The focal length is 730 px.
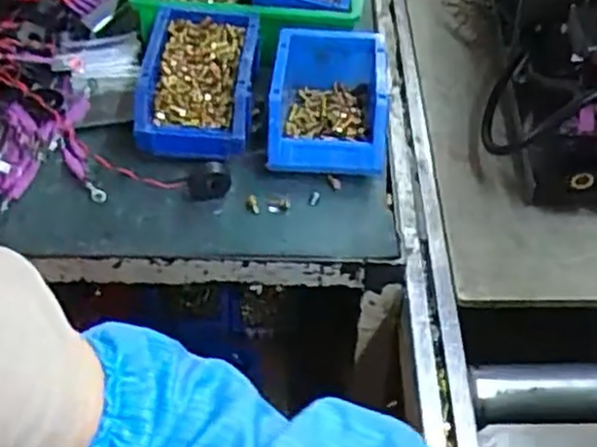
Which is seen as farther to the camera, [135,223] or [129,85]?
[129,85]

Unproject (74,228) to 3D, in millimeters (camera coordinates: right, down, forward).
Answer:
(-193, 4, 646)

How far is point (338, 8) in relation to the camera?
0.770m

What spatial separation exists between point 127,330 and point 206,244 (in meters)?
0.256

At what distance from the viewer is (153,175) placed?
66.6 centimetres

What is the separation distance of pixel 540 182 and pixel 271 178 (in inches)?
10.23

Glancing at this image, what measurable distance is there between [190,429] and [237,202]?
0.323 m

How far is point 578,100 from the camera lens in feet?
2.085

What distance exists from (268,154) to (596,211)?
0.321m

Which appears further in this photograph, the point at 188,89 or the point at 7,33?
the point at 7,33

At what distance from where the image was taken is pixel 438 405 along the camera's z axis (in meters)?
0.560

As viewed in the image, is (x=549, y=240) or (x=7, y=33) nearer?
(x=549, y=240)

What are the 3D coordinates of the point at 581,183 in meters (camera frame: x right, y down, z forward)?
(0.264, -0.037, 0.663)

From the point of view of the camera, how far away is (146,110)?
671 mm

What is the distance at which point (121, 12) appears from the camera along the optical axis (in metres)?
0.816

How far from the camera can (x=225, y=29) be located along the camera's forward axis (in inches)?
29.37

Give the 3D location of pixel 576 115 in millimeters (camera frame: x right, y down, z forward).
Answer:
(253, -99, 646)

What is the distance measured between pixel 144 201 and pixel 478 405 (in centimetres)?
33.6

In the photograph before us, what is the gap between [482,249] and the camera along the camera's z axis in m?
0.653

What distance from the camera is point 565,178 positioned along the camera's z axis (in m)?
0.678

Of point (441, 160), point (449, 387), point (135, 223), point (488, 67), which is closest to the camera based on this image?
point (449, 387)

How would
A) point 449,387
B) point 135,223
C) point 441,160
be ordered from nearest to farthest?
point 449,387 → point 135,223 → point 441,160

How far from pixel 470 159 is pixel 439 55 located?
0.204 meters
